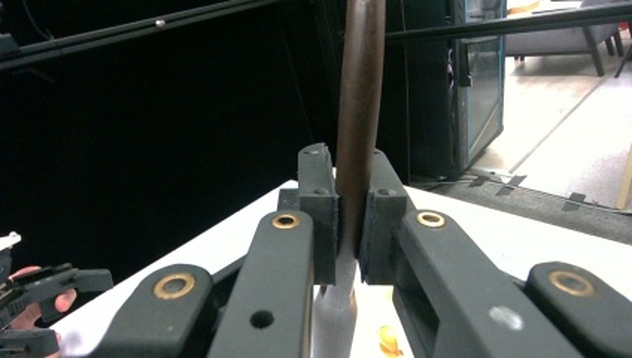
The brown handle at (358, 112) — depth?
8.0 cm
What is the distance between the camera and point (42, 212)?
96.4 cm
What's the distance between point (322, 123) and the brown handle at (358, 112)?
144.3 cm
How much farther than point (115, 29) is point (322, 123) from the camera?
59.6 cm
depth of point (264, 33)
122.5 cm
